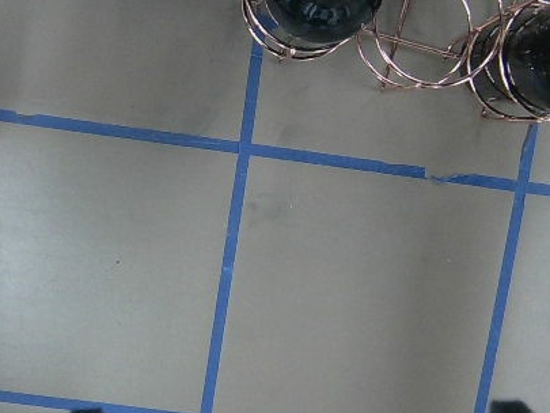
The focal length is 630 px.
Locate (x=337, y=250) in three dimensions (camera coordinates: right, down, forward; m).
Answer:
(0.053, 0.037, 0.539)

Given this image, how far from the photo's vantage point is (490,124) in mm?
532

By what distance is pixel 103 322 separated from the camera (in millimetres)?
534

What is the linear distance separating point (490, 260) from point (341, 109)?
184 millimetres

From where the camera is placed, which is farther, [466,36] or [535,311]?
[535,311]

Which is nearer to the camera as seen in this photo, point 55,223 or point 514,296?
point 55,223

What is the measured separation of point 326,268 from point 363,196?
0.226ft

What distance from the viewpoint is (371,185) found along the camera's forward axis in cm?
53.3

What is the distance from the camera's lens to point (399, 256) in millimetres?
543

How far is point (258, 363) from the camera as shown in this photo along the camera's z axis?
0.55 meters

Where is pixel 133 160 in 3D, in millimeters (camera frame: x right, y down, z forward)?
(-117, -38, 516)

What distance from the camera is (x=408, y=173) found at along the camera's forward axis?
1.749 feet

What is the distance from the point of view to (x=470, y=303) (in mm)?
553

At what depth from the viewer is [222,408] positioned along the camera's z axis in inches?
21.72

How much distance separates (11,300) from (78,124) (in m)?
0.16

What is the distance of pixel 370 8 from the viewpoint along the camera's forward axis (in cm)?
35.2

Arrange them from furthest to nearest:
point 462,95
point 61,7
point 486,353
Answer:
point 486,353 > point 462,95 > point 61,7

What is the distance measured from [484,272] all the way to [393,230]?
0.09 metres

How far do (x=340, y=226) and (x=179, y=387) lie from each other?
19.7cm

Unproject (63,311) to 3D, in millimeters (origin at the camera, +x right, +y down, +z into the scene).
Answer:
(-180, 89, 530)

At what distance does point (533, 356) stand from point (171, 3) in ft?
1.42

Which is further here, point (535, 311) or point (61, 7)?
point (535, 311)

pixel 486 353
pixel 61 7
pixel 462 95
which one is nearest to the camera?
pixel 61 7
